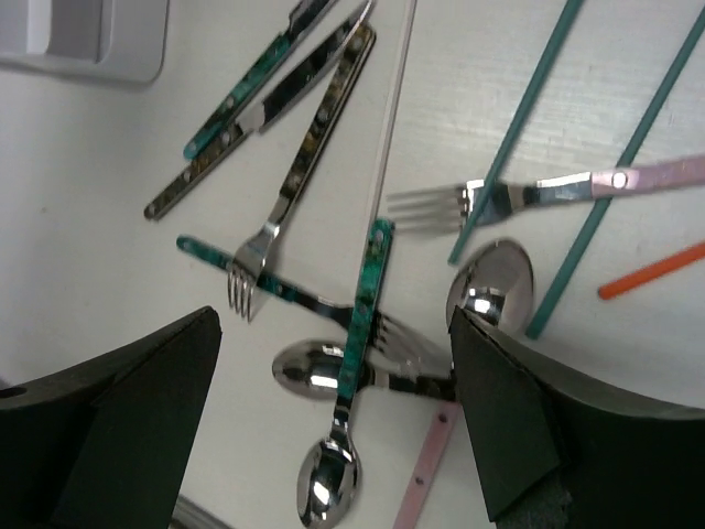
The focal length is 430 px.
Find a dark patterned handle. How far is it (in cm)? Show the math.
Position in the image: (360, 43)
Opposite edges: (289, 198), (368, 26)
Apparent size = √((368 − 289)² + (198 − 26)²) = 189 px
Actual size ≈ 11.3 cm
Distance from the camera = focal length × actual size / apparent size = 430 × 11.3 / 189 = 25.7 cm
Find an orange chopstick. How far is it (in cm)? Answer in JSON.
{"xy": [608, 289], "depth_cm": 21.5}
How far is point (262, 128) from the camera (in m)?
0.298
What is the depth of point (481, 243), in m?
0.242
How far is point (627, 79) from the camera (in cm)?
20.5
